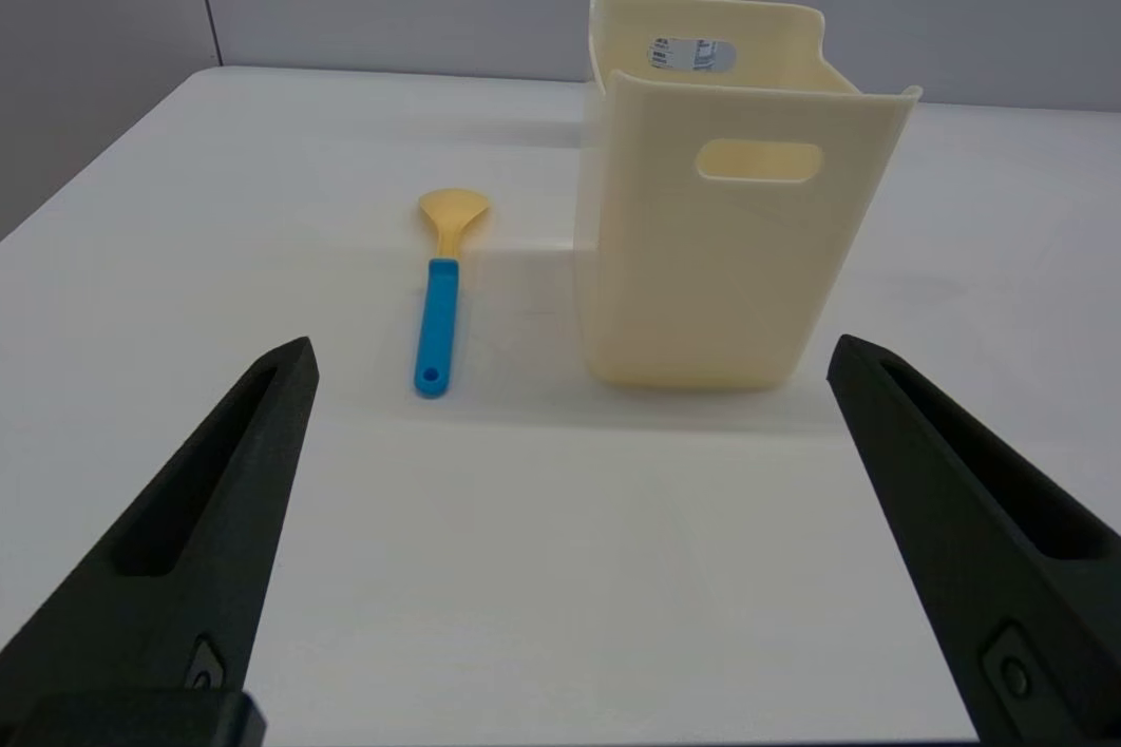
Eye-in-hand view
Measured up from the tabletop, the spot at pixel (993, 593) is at 12.1 cm.
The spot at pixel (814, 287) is 5.3 cm above the tabletop.
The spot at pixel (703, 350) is 2.0 cm above the tabletop.
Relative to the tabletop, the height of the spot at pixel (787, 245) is 7.0 cm.
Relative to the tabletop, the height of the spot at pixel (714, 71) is 9.5 cm.
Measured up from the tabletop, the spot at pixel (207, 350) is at 0.0 cm.
